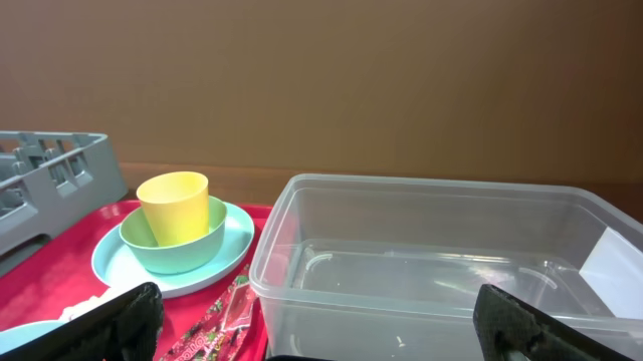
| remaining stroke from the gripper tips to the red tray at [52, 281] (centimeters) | 19.9 |
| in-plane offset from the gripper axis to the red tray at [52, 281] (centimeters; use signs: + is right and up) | [-29.0, -17.5] |
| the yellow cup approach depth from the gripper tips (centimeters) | 25.7 |
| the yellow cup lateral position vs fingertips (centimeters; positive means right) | -16.7 |
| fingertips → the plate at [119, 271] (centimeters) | 35.2 |
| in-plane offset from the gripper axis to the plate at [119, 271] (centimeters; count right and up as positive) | [-22.3, -17.1] |
